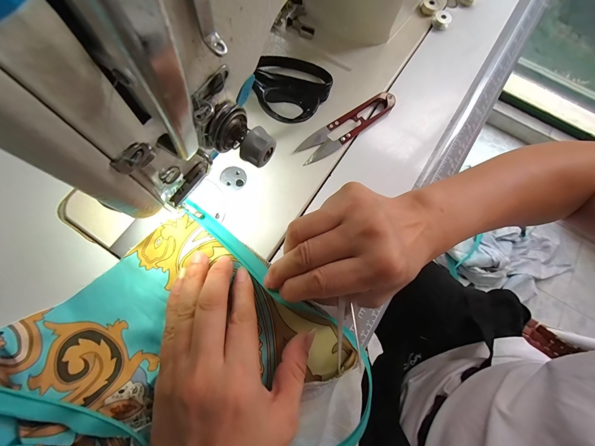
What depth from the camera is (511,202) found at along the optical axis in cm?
23.9

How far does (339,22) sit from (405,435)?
0.501m

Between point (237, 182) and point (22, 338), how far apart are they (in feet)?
0.626

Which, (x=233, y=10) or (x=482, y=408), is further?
(x=482, y=408)

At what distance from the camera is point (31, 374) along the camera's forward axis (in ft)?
0.591

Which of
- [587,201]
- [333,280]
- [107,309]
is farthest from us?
[587,201]

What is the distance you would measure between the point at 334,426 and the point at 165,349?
0.149 m

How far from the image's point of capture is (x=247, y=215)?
0.805 feet

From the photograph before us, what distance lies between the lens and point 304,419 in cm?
19.3

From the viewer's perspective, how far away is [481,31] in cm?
33.3

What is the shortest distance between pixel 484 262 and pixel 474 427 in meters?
0.742

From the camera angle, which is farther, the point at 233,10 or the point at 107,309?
the point at 107,309

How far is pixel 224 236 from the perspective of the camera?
23.4 centimetres

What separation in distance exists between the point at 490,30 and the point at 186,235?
16.97 inches

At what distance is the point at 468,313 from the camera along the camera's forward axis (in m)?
0.399

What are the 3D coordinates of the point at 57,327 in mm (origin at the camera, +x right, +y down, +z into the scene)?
(-181, 79, 202)

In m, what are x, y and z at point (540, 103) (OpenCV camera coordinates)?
(1.045, -0.514, 1.154)

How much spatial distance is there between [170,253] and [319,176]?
0.151m

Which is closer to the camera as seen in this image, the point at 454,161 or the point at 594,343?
the point at 454,161

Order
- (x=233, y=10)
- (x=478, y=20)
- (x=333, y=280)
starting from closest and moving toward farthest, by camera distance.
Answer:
(x=233, y=10), (x=333, y=280), (x=478, y=20)

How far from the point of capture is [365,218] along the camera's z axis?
0.560 ft

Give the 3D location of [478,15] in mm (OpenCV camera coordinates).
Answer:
(226, -261, 336)

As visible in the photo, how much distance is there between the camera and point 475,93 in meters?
0.304
